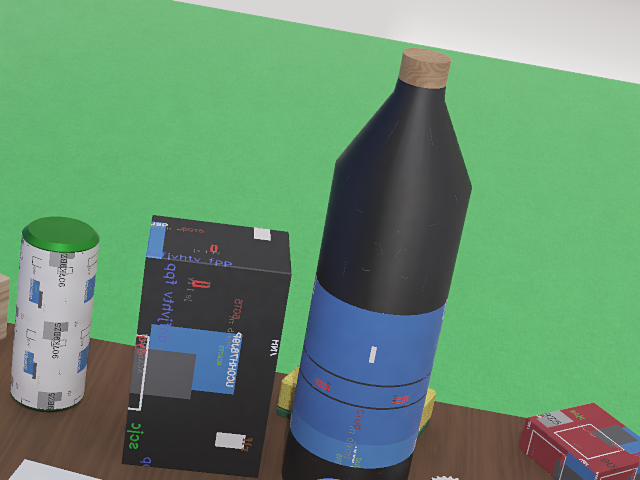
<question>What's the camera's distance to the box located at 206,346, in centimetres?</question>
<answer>86.9 cm</answer>
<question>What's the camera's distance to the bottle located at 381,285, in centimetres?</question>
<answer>82.0 cm</answer>
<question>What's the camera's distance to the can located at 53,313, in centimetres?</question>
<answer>91.1 cm</answer>
